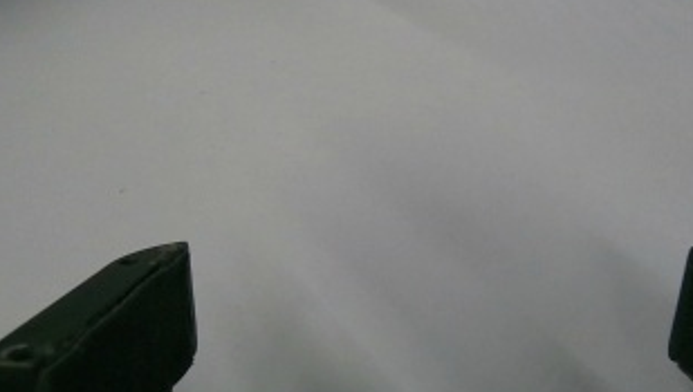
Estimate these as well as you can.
Question: How far back from the lens is pixel (x=173, y=39)? I need it in centimeters.
Answer: 21.3

Question: How far back from the lens is pixel (x=151, y=328)? I need it in centimeters.
Answer: 7.3

Question: How far back from the lens is pixel (x=50, y=113)? I need it in centimeters.
Answer: 19.5

Question: How far back from the lens is pixel (x=173, y=14)? I need it in centimeters.
Answer: 22.4

Question: How far back from the lens is pixel (x=355, y=236)? I need it in centimeters.
Answer: 13.9

Question: How far back from the lens is pixel (x=442, y=57)? I need it in centimeters.
Answer: 18.0

Question: Let me know the depth of pixel (x=467, y=36). I need it in centimeters.
Answer: 18.4

